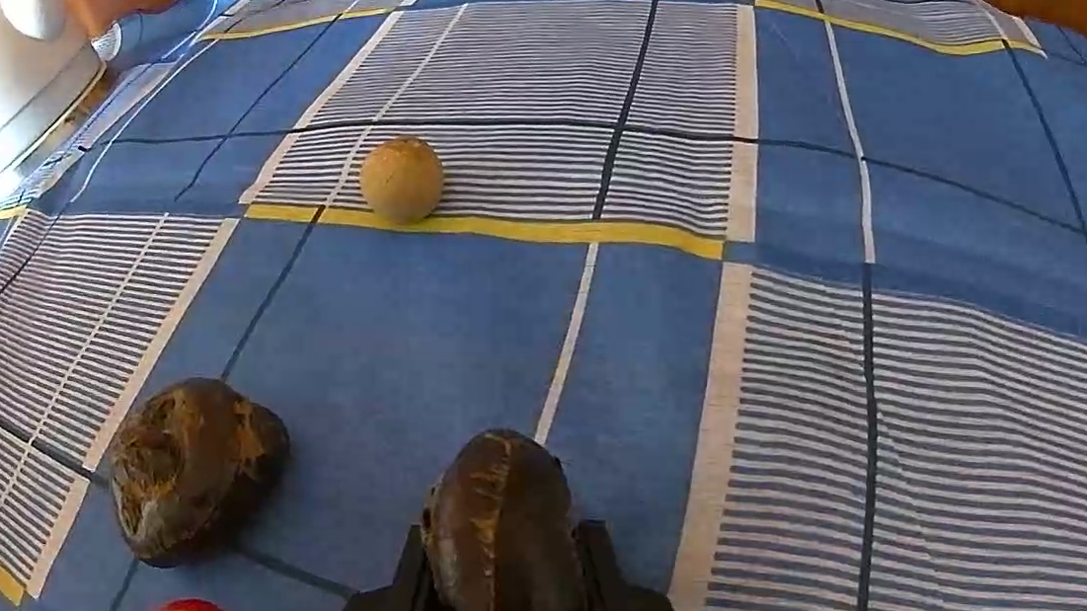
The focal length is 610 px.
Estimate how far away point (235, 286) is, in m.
0.183
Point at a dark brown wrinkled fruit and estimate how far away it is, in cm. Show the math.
Position in the image: (498, 518)
Edges: (432, 570), (576, 551)
Size in the image = sqrt((576 - 432)^2 + (570 - 551)^2) = 145 px
True size ≈ 2.3 cm
Distance = focal length * true size / size in the image = 610 * 2.3 / 145 = 9.7 cm
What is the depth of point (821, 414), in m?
0.123
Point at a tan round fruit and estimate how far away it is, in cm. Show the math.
Position in the image: (399, 180)
Edges: (366, 202), (438, 159)
Size in the image = sqrt((438 - 366)^2 + (202 - 159)^2) = 84 px
True size ≈ 2.5 cm
Distance = focal length * true size / size in the image = 610 * 2.5 / 84 = 18.2 cm
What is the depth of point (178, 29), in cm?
36.6
